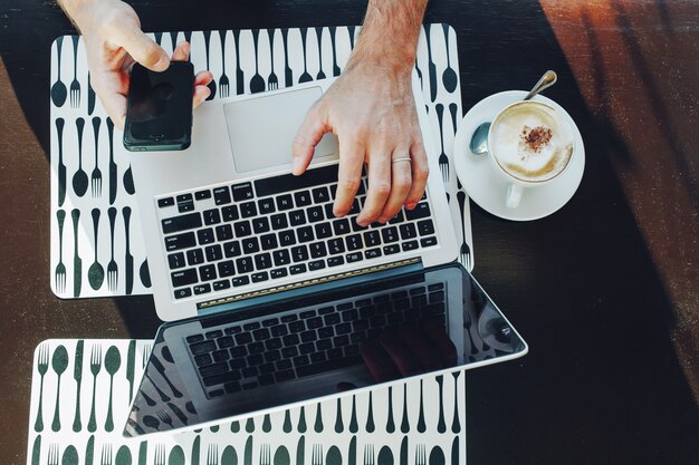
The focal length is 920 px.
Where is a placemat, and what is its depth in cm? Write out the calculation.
Position in the image: (235, 68)
Endpoints: (54, 192), (456, 51)
Size in pixels = √((456 - 54)² + (192 - 51)²) = 426 px
Real size ≈ 45.9 cm
Distance from the camera = focal length × real size / size in pixels = 920 × 45.9 / 426 = 99.1 cm
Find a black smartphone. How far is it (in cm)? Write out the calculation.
Position in the image: (160, 108)
Endpoints: (149, 149), (172, 61)
Size in pixels = √((172 - 149)² + (149 - 61)²) = 91 px
Real size ≈ 8.9 cm
Distance from the camera = focal length × real size / size in pixels = 920 × 8.9 / 91 = 90.0 cm
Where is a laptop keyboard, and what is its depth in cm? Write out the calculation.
Position in the image: (276, 232)
Endpoints: (164, 241), (432, 221)
Size in pixels = √((432 - 164)² + (241 - 221)²) = 269 px
Real size ≈ 26.7 cm
Distance from the camera = focal length × real size / size in pixels = 920 × 26.7 / 269 = 91.3 cm
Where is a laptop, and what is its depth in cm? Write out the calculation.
Position in the image: (285, 271)
Endpoints: (144, 234), (523, 341)
Size in pixels = √((523 - 144)² + (341 - 234)²) = 394 px
Real size ≈ 39.0 cm
Distance from the camera = focal length × real size / size in pixels = 920 × 39.0 / 394 = 91.1 cm
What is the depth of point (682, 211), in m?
1.004
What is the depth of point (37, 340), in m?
0.975
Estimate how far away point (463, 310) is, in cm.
89.1
